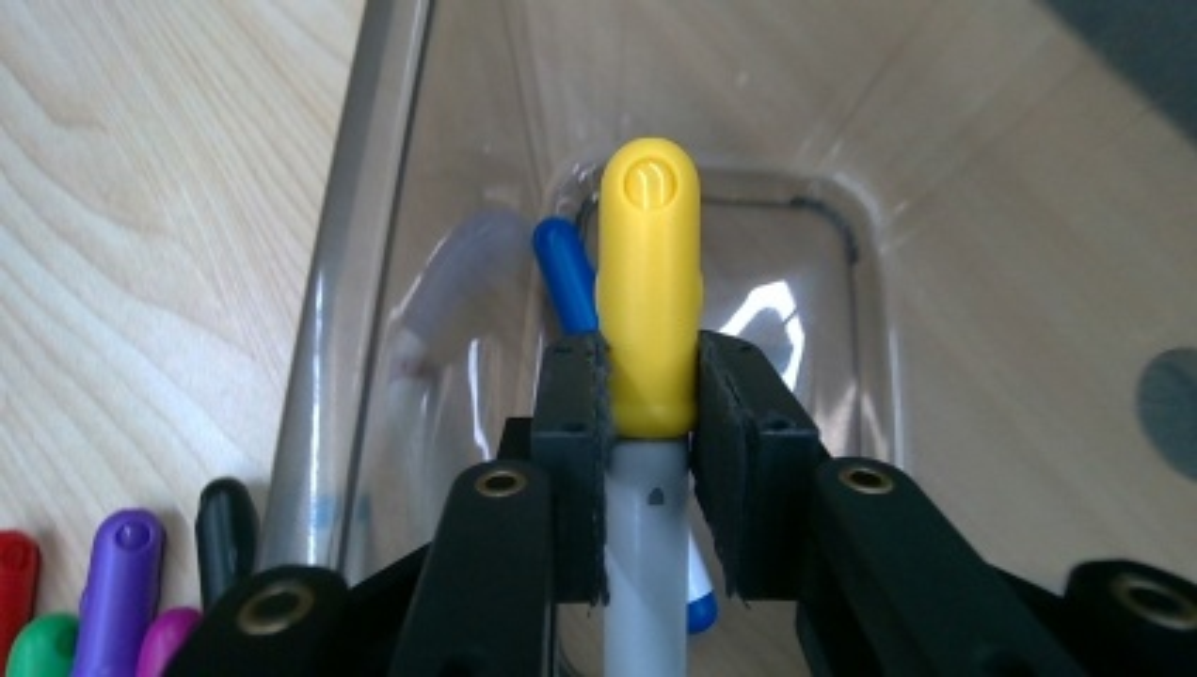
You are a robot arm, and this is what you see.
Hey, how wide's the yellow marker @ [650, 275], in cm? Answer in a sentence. The breadth of the yellow marker @ [650, 275] is about 2 cm.
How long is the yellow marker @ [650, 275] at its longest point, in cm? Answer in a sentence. The object referred to as the yellow marker @ [650, 275] is roughly 5 cm long.
